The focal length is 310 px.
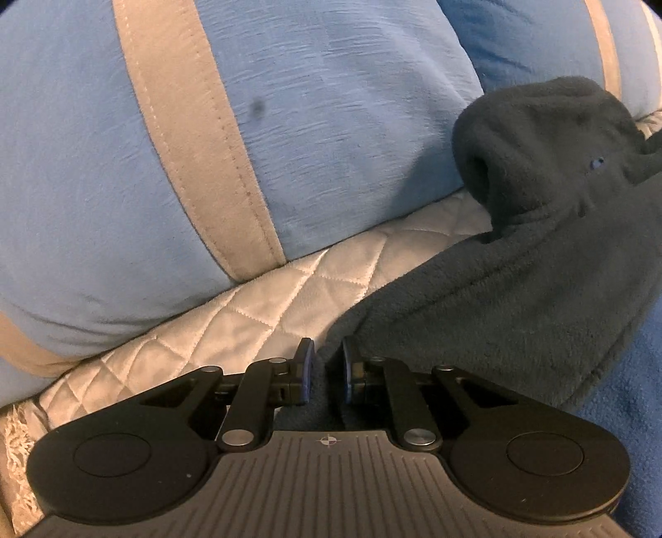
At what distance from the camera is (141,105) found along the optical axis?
0.127 m

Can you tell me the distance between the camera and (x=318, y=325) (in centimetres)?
17.2

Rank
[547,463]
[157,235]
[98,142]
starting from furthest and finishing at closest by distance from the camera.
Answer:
[157,235]
[98,142]
[547,463]

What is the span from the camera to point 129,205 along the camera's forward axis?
15.1 centimetres

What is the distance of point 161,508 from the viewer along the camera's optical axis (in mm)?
35

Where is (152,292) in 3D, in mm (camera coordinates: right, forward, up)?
(-127, 194, -12)

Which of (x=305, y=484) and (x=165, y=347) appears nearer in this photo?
(x=305, y=484)

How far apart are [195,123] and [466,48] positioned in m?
0.220

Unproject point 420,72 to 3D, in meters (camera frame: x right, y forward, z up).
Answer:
(0.061, 0.167, 0.136)

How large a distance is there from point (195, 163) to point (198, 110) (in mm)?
31

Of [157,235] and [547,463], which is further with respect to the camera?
[157,235]

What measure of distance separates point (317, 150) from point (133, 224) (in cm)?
12.3

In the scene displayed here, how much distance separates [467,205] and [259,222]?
155mm

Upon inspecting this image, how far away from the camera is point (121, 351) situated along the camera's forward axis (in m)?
0.193

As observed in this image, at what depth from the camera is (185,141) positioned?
0.147 meters

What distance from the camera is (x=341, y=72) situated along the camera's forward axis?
15.5 cm

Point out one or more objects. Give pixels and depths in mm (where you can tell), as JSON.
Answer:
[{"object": "white quilted cover", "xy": [232, 331], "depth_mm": 185}, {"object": "dark grey fleece garment", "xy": [517, 257]}]

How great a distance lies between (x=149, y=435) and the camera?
0.179 ft
